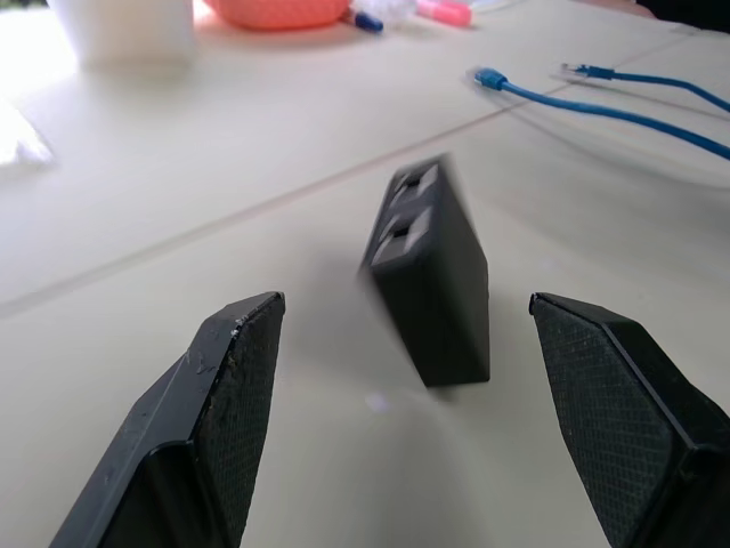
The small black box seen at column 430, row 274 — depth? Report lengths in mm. 103 mm
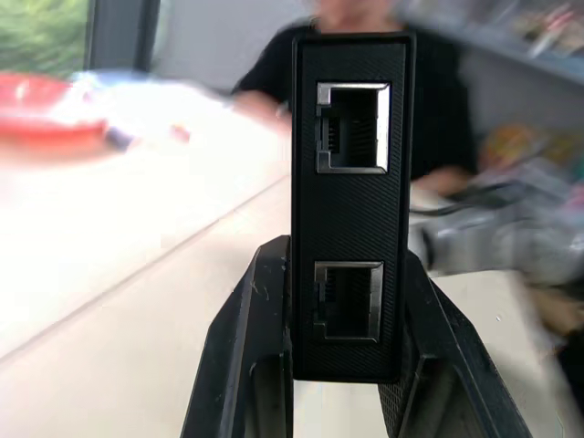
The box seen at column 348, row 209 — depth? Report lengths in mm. 65 mm
